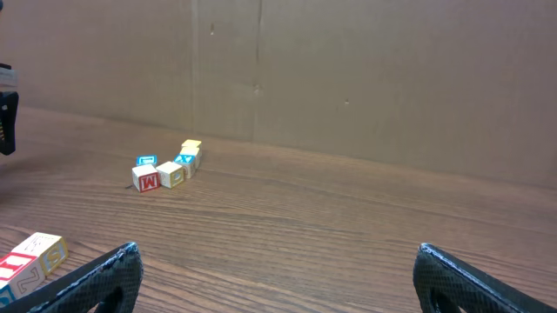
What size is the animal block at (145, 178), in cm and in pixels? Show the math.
Physical span ~ 4.0 cm
Opposite edges: (142, 165), (148, 189)
Span in pixels = sqrt((148 - 142)**2 + (189 - 165)**2) = 25 px
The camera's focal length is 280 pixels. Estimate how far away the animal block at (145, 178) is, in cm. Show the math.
Depth = focal length * physical span / span in pixels = 280 * 4.0 / 25 = 44.8 cm
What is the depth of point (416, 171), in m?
0.58
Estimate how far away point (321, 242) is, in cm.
37.0
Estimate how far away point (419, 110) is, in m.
0.55
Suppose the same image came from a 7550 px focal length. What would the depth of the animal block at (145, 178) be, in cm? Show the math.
Depth = focal length * physical span / span in pixels = 7550 * 4.0 / 25 = 1208.0 cm
